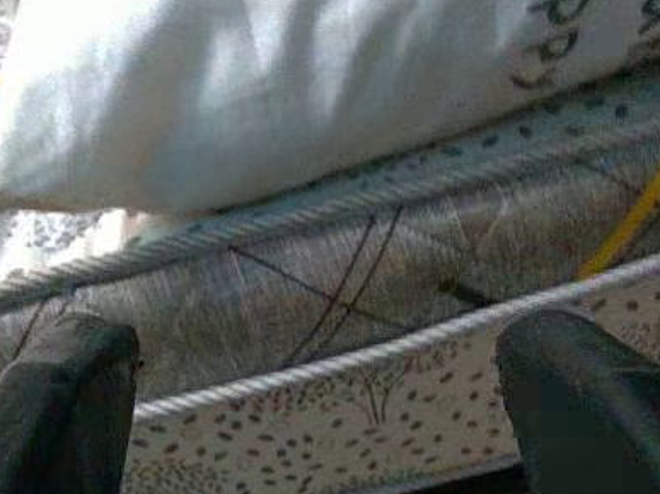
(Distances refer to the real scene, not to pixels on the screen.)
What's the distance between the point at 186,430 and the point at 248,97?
~16.5 cm
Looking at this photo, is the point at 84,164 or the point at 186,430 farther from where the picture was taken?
the point at 186,430
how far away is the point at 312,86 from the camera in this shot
~24.8 cm
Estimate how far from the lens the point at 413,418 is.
~36.0 cm
